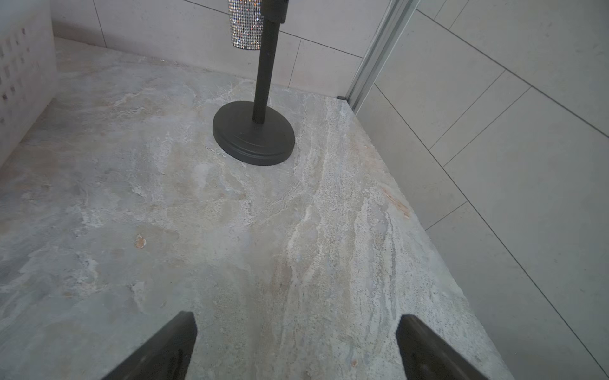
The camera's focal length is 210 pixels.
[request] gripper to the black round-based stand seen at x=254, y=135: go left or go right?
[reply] Left
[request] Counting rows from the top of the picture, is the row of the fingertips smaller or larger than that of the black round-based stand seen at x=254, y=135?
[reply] Larger
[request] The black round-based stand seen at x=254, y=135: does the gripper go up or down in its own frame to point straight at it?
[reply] Up
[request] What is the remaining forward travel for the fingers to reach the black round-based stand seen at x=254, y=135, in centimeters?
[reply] ~22.1cm
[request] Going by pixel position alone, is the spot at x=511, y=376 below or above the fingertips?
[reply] Below
